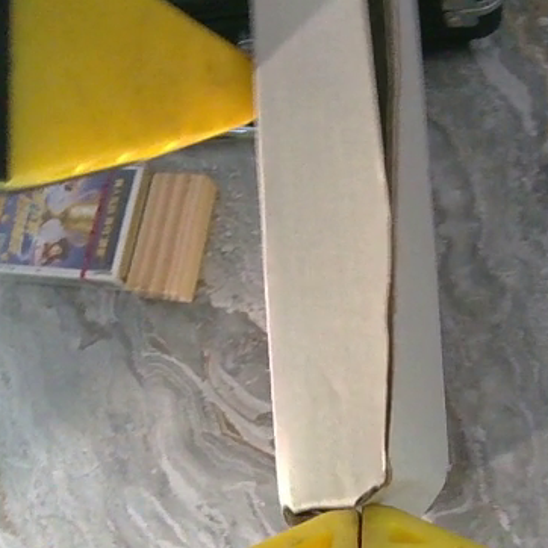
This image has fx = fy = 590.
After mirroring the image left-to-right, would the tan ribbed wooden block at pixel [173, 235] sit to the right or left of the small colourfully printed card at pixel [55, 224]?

Left.

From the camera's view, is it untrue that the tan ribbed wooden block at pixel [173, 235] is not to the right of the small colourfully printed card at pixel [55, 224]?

Yes.

